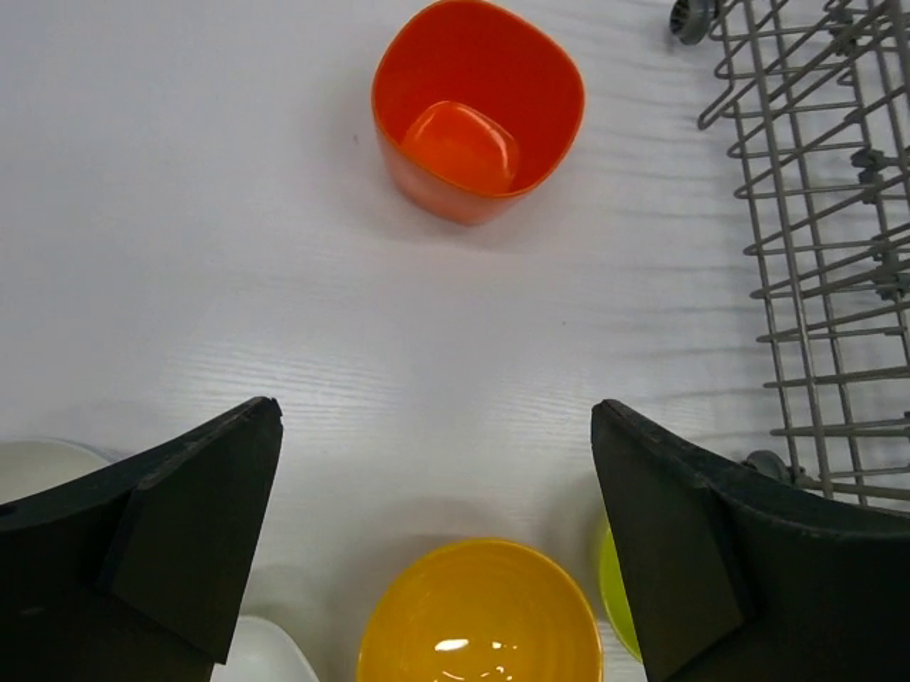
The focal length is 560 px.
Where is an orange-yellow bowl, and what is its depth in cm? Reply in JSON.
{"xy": [477, 631], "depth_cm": 31.5}
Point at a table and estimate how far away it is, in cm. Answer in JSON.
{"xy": [215, 284], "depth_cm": 33.0}
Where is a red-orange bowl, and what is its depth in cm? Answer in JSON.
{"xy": [477, 107], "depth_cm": 36.6}
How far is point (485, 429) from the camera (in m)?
0.342
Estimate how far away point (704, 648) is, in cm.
8.4
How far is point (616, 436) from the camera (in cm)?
12.9
